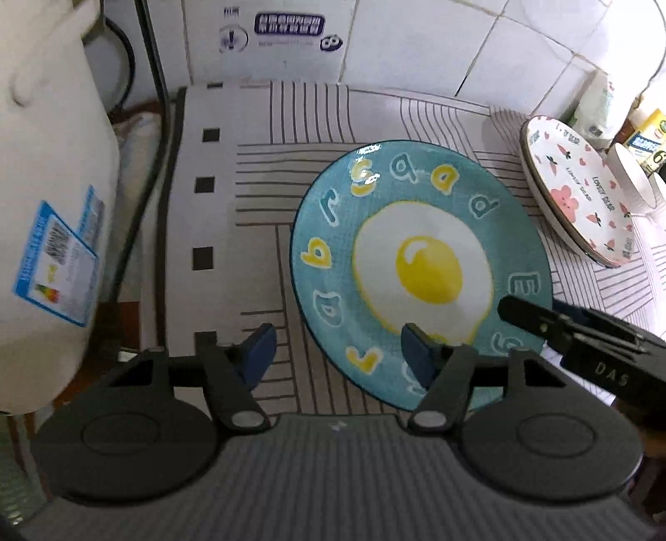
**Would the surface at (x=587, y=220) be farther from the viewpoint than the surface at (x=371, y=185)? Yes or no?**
yes

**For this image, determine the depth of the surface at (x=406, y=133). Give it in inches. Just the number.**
10.8

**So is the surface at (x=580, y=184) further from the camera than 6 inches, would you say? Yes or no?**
yes

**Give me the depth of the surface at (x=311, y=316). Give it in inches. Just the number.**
6.3

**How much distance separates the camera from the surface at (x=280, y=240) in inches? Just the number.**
8.0

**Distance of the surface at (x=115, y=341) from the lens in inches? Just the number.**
5.9

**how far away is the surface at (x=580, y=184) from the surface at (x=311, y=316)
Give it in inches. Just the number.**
13.9

